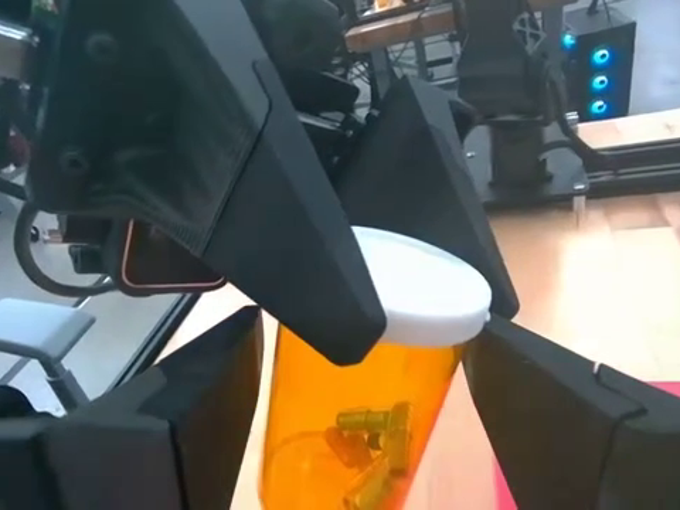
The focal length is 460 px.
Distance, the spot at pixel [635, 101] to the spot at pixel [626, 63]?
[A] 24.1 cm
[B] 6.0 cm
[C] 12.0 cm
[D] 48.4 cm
[A] 24.1 cm
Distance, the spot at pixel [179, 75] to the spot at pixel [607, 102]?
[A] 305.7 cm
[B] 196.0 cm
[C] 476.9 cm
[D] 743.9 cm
[A] 305.7 cm
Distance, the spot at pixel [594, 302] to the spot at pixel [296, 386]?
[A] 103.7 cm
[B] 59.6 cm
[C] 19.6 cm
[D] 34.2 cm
[D] 34.2 cm
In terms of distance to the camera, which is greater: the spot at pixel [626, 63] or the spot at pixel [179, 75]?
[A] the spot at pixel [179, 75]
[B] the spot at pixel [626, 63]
[B] the spot at pixel [626, 63]
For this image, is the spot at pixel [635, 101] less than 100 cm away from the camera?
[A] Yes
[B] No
[B] No
